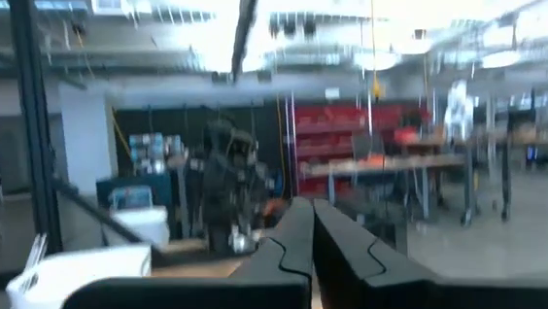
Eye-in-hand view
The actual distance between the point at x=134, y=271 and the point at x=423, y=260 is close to 2.7 meters.
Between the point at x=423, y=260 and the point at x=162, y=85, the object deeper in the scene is the point at x=162, y=85.
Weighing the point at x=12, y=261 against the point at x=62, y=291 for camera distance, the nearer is the point at x=62, y=291.
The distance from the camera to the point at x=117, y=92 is 3.7 meters.
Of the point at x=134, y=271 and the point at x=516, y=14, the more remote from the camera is the point at x=516, y=14.
